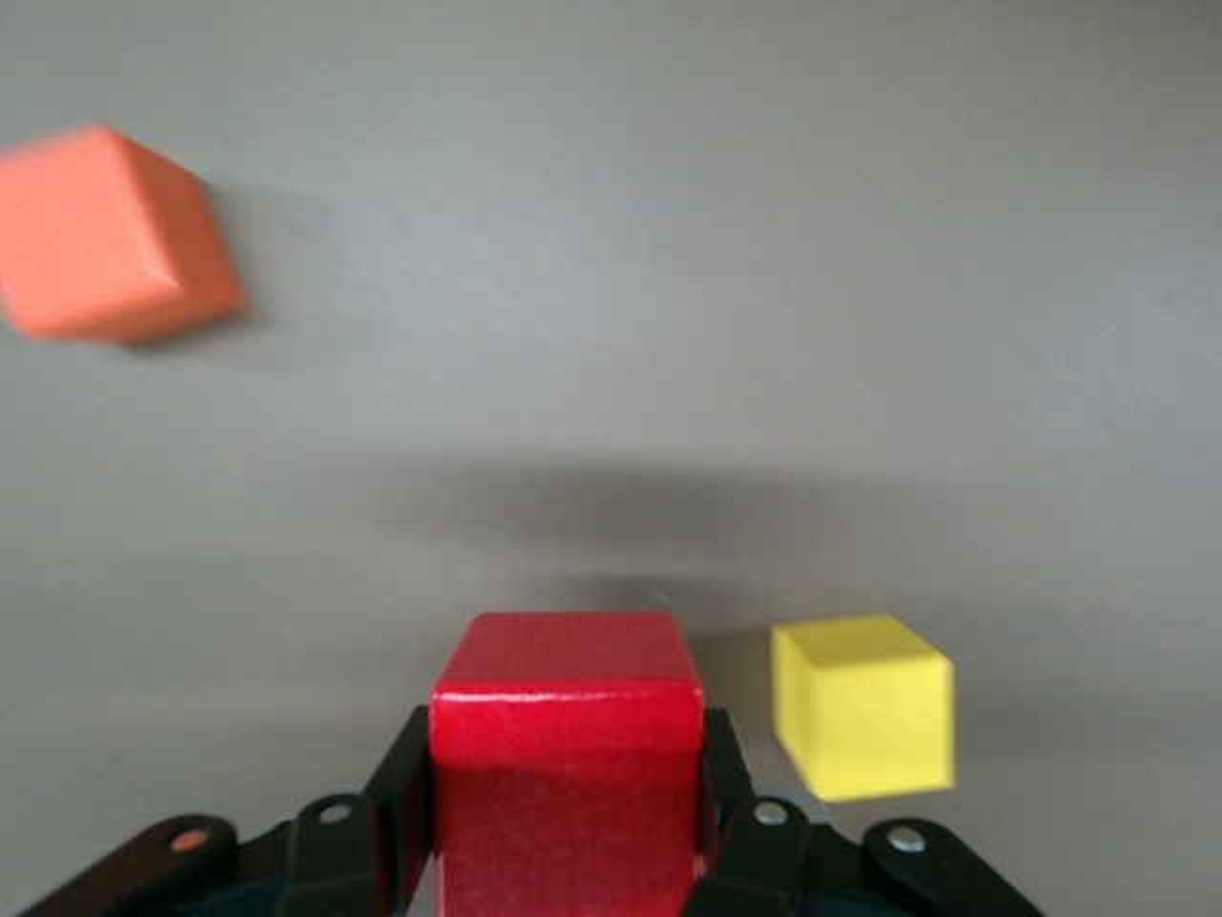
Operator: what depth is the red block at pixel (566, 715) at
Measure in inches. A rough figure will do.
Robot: 5 inches
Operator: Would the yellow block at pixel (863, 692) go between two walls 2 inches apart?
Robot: Nope
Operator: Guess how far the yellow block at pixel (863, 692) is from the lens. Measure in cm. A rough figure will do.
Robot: 26 centimeters
